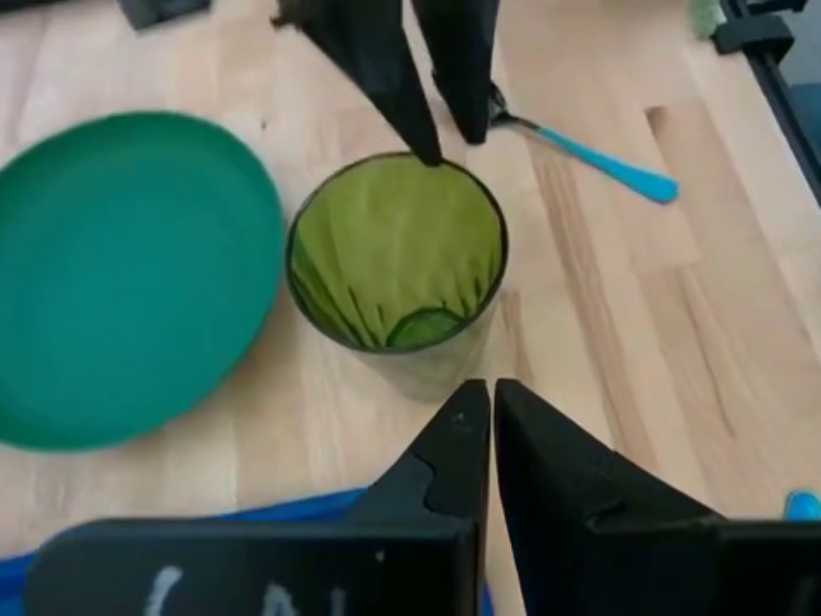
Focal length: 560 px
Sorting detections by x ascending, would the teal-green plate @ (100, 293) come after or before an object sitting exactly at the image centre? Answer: Before.
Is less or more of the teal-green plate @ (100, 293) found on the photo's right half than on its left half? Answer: Less.
